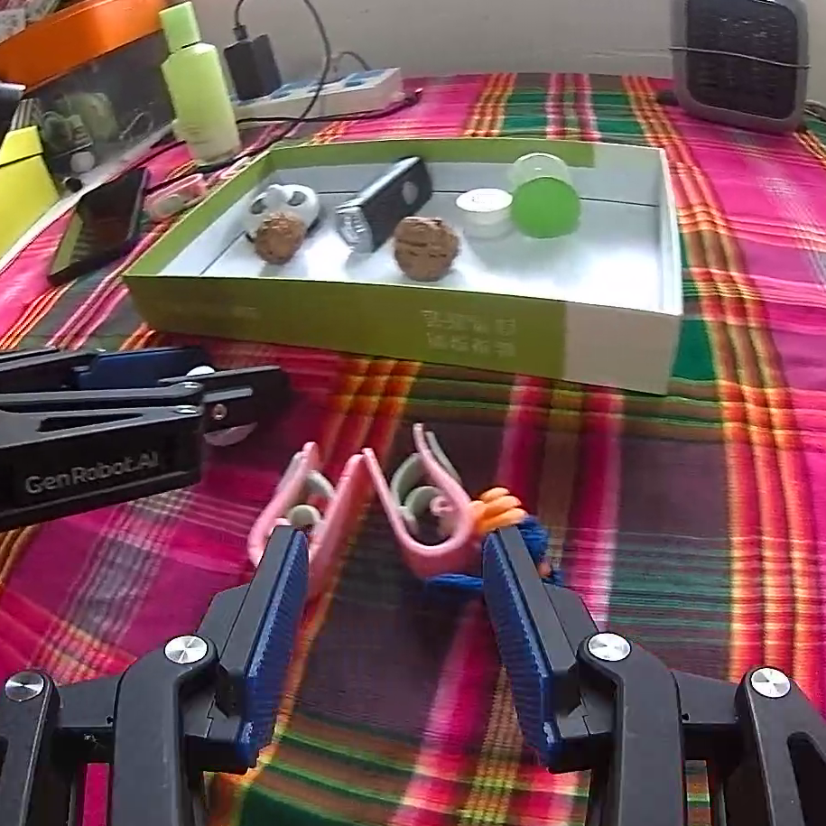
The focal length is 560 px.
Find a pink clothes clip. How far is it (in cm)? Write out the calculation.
Position in the image: (427, 484)
Edges: (251, 531), (466, 493)
Span in the image = √((466 - 251)² + (531 - 493)²) = 218 px
True span ≈ 6.1 cm
Depth = focal length × true span / span in the image = 560 × 6.1 / 218 = 15.7 cm
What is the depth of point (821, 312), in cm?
18.8
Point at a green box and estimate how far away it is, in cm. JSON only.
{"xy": [587, 309], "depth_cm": 16.6}
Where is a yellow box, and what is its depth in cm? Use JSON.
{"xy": [21, 195], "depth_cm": 46.8}
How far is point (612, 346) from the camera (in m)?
0.17
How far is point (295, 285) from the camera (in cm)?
20.5
